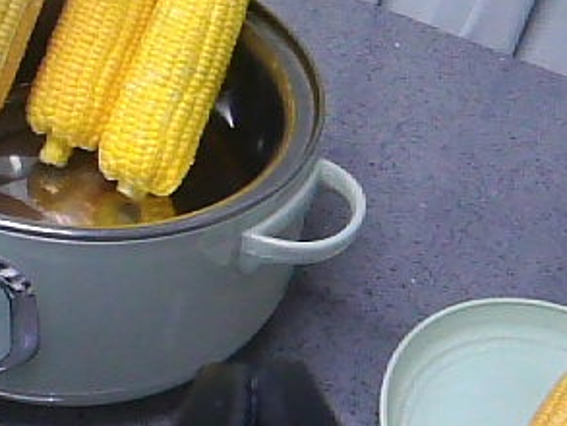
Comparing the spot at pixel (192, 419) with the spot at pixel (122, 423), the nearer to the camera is the spot at pixel (192, 419).
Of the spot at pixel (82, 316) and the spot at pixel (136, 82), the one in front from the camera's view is the spot at pixel (82, 316).
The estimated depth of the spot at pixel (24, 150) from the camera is 53.8 cm.
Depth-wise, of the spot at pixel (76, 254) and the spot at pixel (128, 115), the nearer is the spot at pixel (76, 254).
